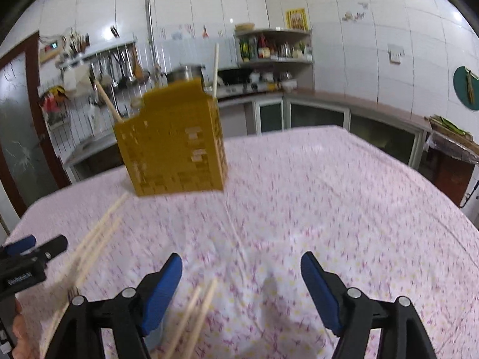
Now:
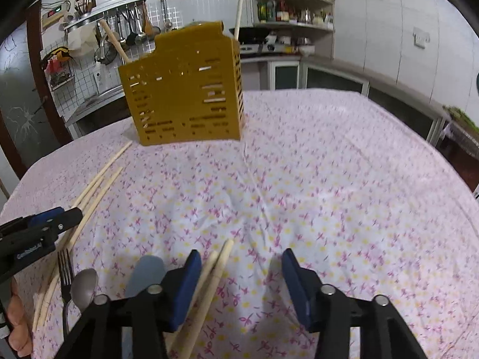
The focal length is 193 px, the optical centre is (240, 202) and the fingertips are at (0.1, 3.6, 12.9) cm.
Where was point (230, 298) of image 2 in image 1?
[215, 325]
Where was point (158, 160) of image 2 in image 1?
[153, 212]
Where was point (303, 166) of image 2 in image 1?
[278, 211]
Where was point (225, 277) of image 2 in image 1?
[211, 309]
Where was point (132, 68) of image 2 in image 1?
[125, 127]
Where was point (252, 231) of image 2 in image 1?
[232, 272]
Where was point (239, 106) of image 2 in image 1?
[220, 160]
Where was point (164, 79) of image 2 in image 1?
[153, 138]
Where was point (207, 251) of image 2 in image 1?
[196, 289]
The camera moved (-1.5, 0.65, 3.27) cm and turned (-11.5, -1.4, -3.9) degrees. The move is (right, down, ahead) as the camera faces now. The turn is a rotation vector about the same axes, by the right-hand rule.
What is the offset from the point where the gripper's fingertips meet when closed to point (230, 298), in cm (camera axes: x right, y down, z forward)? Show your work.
Match in image 1: (215, 325)
Lens distortion: too large to triangulate
Depth ≈ 11.0 cm
Right of the camera ≈ -0.6 cm
Down from the camera ≈ 6.0 cm
Offset = (right, down, depth) - fingertips = (-0.6, 6.0, 11.0) - (0.1, 3.6, 12.9) = (-0.7, 2.4, -1.9) cm
Is that point where the fingertips would close? no
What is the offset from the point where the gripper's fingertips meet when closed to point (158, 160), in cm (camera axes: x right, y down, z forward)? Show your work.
Match in image 1: (153, 212)
Lens distortion: small
With the camera's turn undone = (153, 212) rotated by (11.5, 1.4, 3.9) degrees = (158, 167)
Parallax in y = 167 - 160 = 7 px, too small to triangulate
Depth ≈ 22.0 cm
Right of the camera ≈ -10.1 cm
Down from the camera ≈ -5.2 cm
Offset = (right, down, depth) - fingertips = (-10.1, -5.2, 22.0) - (0.1, 3.6, 12.9) = (-10.2, -8.8, 9.1) cm
Is that point where the fingertips would close? no
